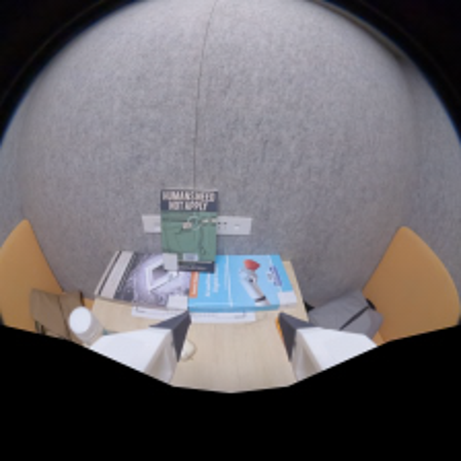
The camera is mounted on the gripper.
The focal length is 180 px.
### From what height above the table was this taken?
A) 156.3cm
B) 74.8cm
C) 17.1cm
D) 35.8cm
D

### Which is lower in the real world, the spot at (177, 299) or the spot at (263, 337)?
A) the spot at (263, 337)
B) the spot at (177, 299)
A

